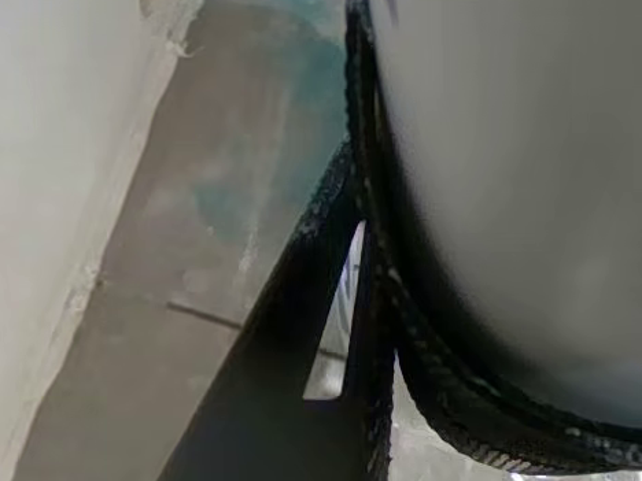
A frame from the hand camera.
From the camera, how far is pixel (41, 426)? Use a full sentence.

Pixel (41, 426) sits 31.7 centimeters from the camera.

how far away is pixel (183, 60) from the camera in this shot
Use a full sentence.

As far as I can tell, pixel (183, 60) is 33.3 centimeters from the camera.

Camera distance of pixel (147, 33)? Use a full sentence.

The z-distance from the camera to pixel (147, 33) is 32.3 centimeters.

